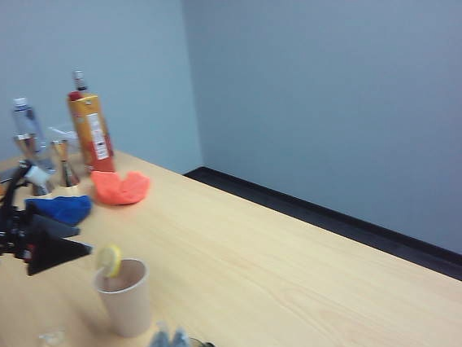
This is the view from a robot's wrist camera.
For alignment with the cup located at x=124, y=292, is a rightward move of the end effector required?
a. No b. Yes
a
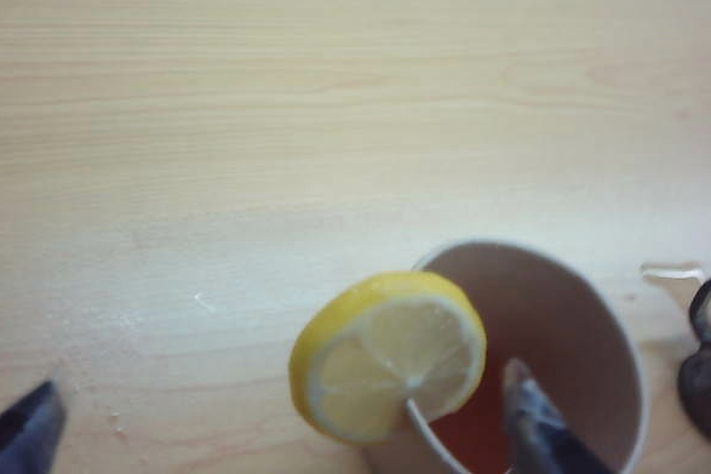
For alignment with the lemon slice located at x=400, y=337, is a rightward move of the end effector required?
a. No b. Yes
b
